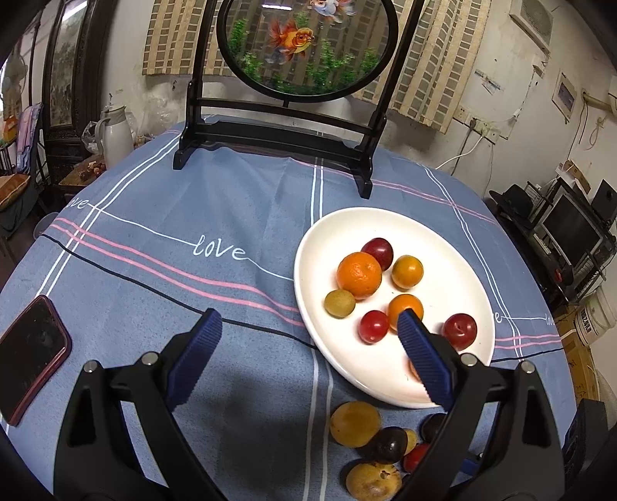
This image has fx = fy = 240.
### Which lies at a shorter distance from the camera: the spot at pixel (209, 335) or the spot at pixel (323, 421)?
spot at pixel (209, 335)

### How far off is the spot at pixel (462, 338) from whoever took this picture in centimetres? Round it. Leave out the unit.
19

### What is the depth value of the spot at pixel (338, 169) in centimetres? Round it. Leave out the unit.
46

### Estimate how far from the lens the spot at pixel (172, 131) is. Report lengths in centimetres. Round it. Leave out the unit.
42

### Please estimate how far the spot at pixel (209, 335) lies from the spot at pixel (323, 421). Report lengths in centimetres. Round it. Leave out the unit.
12

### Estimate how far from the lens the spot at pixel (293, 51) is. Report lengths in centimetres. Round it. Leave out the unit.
29

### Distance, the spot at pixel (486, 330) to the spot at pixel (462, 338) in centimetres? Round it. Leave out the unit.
7

